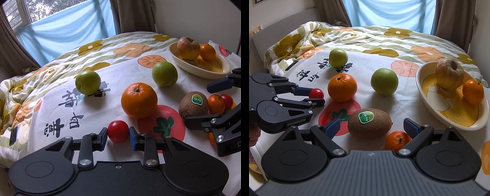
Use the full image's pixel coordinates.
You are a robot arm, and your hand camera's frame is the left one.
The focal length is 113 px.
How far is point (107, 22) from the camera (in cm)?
122.1
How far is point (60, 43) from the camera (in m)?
1.191
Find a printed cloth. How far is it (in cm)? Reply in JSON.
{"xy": [105, 105], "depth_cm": 21.6}
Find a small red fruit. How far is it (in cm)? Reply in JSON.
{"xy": [118, 131], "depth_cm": 14.1}
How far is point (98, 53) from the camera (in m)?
0.863
